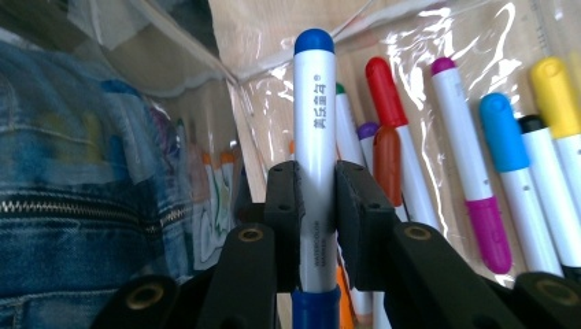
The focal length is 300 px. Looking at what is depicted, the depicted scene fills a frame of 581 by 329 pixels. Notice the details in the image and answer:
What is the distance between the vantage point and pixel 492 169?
18.7cm

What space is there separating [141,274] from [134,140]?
0.107 metres

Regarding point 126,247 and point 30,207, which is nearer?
point 30,207

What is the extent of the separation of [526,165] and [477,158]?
2.6 centimetres

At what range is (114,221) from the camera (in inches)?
8.30

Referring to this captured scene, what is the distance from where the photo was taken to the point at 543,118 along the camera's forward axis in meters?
0.175

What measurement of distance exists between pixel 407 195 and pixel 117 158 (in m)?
0.216

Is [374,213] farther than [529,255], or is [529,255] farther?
[529,255]

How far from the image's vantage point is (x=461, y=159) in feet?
0.594

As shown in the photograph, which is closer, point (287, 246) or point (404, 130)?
point (287, 246)

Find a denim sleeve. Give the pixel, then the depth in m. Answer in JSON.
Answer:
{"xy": [84, 206], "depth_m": 0.195}

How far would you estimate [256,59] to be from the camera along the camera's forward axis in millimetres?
213

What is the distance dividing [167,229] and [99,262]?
2.12 inches

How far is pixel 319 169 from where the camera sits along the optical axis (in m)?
0.095

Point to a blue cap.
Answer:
(315,41)

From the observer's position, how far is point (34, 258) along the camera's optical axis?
0.562 feet

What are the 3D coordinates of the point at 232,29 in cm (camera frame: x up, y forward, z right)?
(9.9, 21.7, -4.2)

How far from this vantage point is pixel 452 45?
0.191 meters

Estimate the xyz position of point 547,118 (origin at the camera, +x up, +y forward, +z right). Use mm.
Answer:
(27, 172, 150)
